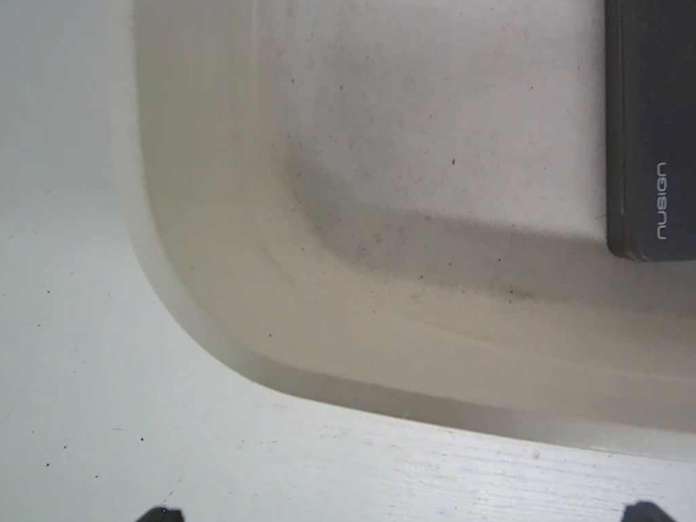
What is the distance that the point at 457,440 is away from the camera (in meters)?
0.203

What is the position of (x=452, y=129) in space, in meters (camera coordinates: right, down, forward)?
(0.046, -0.053, 0.194)

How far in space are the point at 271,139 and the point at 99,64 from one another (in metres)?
0.080

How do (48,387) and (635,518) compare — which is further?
(48,387)

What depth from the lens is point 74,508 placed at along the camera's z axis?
0.754ft

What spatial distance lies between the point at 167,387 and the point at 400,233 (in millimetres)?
125

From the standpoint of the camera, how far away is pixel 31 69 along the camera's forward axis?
0.222m

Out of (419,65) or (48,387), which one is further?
(48,387)

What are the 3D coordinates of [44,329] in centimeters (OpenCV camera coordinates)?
(-13.5, 2.9, 22.7)

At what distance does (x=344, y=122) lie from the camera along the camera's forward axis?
0.202m

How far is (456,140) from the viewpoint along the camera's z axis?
19.4 centimetres

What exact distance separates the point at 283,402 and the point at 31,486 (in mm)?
124

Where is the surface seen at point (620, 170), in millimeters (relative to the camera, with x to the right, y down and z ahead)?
(109, -34, 170)

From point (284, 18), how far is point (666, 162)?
166 millimetres

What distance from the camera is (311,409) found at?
0.694 ft

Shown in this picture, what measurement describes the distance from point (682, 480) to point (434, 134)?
0.184 m

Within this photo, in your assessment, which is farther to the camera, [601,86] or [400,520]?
[400,520]

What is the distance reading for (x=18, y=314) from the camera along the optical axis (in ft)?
0.750

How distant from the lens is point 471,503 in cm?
20.3

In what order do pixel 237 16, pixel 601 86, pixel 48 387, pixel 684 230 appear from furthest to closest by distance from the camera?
pixel 48 387, pixel 237 16, pixel 601 86, pixel 684 230

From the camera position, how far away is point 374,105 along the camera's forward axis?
7.84 inches

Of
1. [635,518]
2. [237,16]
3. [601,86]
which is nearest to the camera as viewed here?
[635,518]

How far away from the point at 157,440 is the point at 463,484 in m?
0.141
